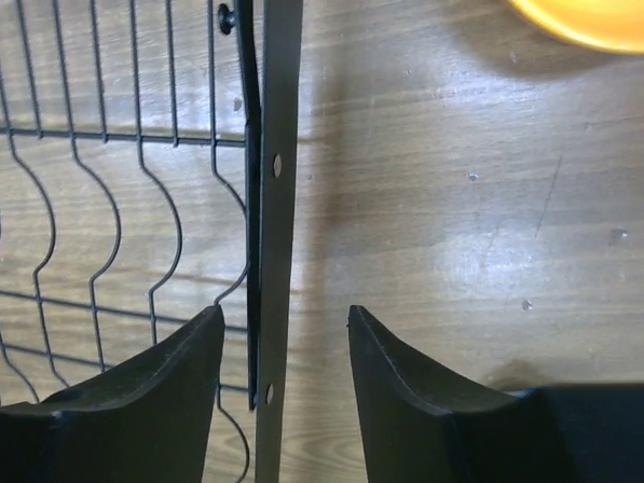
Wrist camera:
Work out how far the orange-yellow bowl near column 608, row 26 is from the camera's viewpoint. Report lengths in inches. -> around 4.7 inches
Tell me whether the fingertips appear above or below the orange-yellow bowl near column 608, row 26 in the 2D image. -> below
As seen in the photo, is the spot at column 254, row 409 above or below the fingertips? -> below
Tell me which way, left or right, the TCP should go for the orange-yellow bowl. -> right
